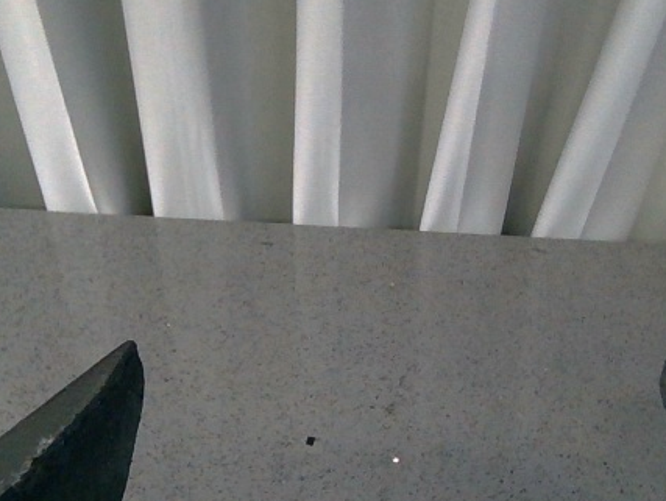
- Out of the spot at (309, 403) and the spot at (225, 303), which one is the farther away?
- the spot at (225, 303)
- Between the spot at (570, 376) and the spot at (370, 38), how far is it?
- 32.5 centimetres
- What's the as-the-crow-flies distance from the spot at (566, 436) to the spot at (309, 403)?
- 18.0 centimetres
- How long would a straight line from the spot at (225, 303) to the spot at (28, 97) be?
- 27.8 centimetres
